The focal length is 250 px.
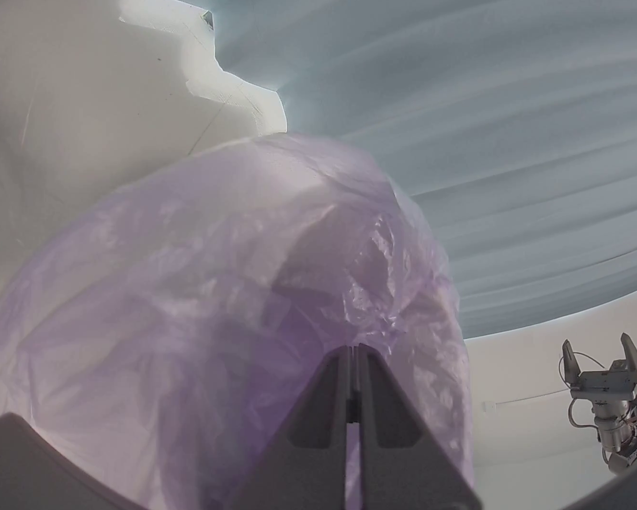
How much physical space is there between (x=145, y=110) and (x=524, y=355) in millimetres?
2339

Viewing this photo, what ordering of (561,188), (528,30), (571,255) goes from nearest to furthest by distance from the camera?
(528,30), (561,188), (571,255)

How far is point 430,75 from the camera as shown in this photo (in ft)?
1.091

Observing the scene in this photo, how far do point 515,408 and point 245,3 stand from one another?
245.4cm

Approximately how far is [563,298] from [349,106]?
5.084ft

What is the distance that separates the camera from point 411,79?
347 millimetres

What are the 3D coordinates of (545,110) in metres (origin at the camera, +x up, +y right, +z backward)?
(0.296, 0.483, -0.336)

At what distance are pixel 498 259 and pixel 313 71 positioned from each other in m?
0.851

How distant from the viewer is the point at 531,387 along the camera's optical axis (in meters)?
1.330

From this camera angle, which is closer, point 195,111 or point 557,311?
point 195,111

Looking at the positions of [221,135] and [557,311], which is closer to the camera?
[221,135]

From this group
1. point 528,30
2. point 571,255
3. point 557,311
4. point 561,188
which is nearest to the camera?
point 528,30

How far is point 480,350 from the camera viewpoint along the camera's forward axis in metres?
1.670

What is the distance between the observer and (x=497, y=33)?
24.0 cm

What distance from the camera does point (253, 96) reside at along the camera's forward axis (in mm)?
416

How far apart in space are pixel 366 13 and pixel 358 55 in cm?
8.6

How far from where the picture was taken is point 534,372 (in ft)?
4.441

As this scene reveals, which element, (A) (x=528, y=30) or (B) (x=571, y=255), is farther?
(B) (x=571, y=255)

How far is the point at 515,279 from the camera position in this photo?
0.858m

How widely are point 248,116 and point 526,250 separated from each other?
3.115 feet

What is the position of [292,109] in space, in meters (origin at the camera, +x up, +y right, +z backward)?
(0.282, -0.056, -0.433)

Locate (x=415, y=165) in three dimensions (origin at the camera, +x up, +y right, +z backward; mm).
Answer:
(210, 229, -528)

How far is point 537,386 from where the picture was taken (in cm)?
130.4
